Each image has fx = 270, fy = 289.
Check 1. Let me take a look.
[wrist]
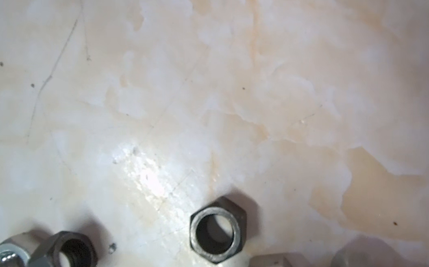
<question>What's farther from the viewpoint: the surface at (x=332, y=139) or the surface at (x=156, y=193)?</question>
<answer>surface at (x=156, y=193)</answer>
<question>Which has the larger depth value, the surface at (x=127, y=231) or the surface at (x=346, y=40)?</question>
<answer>surface at (x=127, y=231)</answer>
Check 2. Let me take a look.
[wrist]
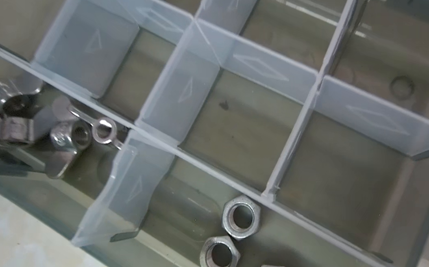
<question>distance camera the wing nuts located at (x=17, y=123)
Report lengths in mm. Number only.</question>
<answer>221</answer>
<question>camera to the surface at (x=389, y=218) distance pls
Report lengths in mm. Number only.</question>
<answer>150</answer>
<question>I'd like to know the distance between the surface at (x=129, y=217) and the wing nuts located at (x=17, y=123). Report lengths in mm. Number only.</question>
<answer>108</answer>
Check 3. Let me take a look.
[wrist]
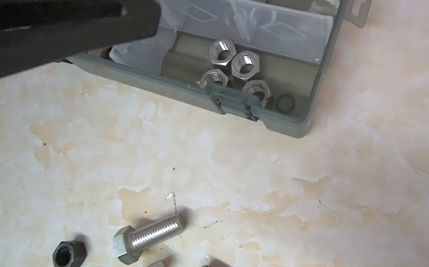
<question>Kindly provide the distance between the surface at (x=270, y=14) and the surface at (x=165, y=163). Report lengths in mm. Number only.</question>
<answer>141</answer>
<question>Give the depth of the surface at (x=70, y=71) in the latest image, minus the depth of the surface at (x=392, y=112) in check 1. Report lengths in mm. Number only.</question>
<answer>219</answer>
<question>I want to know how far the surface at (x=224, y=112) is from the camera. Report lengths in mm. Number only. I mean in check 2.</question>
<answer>198</answer>
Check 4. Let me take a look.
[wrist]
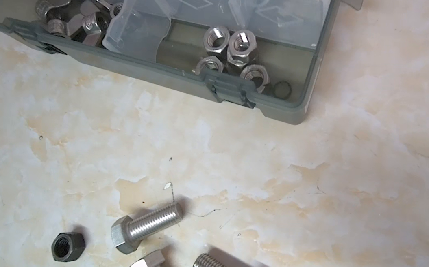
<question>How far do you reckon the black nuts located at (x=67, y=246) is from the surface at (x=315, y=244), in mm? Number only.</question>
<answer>206</answer>
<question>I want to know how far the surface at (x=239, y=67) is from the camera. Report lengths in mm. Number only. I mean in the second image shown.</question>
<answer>182</answer>
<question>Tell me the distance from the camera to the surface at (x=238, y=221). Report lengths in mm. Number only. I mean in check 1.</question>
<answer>102</answer>
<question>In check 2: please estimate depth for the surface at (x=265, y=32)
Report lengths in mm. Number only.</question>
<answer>201</answer>
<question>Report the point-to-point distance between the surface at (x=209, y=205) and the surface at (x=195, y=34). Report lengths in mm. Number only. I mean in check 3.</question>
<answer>146</answer>
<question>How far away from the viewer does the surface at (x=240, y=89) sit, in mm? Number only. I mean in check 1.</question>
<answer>114</answer>
